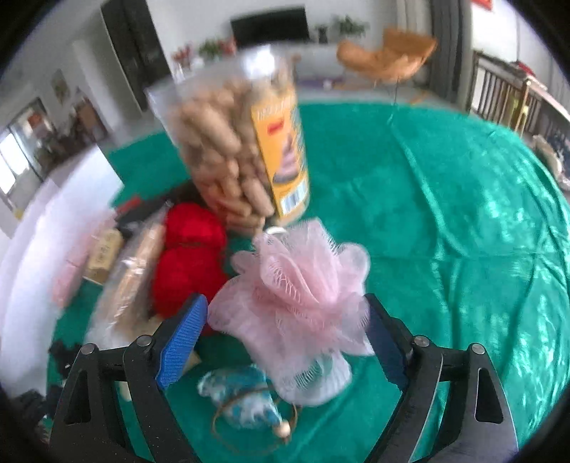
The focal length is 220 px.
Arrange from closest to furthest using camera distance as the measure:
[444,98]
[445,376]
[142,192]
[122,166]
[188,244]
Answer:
[445,376], [188,244], [142,192], [122,166], [444,98]

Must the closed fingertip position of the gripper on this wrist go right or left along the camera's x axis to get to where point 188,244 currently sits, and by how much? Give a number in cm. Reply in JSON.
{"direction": "left", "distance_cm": 7.2}

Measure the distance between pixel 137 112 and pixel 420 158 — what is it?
12.557ft

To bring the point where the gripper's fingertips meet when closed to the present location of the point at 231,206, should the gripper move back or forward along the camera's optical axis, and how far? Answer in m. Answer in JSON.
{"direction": "forward", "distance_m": 0.032}

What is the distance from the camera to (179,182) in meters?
0.296

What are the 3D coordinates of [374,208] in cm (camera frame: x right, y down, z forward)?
(9.4, -2.8, 20.9)

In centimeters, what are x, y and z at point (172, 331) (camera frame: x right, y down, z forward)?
(-4.4, 3.8, 7.4)

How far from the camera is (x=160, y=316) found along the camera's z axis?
0.496 ft

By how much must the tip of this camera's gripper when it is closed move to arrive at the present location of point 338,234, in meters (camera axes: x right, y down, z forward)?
(0.051, -0.038, 0.070)

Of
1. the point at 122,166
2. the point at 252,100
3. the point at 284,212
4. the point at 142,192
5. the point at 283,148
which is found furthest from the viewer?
the point at 122,166

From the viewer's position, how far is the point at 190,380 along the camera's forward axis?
141mm

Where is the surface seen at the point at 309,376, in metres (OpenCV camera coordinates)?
(0.014, 0.074, 0.099)

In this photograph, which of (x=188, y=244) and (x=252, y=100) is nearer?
(x=252, y=100)

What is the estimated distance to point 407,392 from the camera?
0.147 ft

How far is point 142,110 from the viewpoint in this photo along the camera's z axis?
2480mm

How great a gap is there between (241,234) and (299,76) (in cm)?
253.8

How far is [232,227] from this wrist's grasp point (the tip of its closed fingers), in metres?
0.086

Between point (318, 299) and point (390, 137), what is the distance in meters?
0.289

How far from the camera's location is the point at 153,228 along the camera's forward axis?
0.153 meters

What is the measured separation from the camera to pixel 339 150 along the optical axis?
0.274 metres

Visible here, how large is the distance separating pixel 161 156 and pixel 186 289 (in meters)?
0.347

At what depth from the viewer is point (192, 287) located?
134mm

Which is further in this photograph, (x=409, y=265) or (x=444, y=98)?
(x=444, y=98)

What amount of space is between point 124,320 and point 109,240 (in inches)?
6.35

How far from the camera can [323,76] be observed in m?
1.948

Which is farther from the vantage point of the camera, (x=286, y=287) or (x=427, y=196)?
(x=427, y=196)

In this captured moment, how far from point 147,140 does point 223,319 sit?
543 mm
